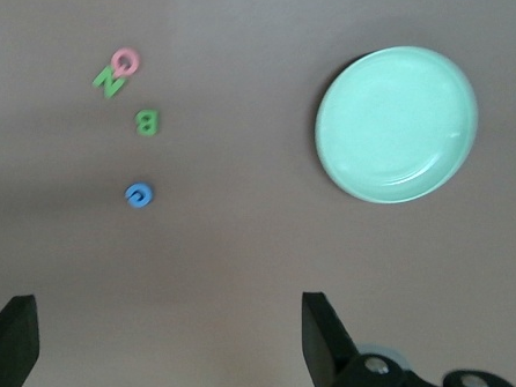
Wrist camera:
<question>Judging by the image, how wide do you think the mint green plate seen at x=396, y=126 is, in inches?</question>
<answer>From the image, the width of the mint green plate seen at x=396, y=126 is estimated at 8.0 inches.</answer>
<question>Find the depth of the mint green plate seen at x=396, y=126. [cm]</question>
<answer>Along the camera's viewing axis, the mint green plate seen at x=396, y=126 is 57.8 centimeters out.</answer>
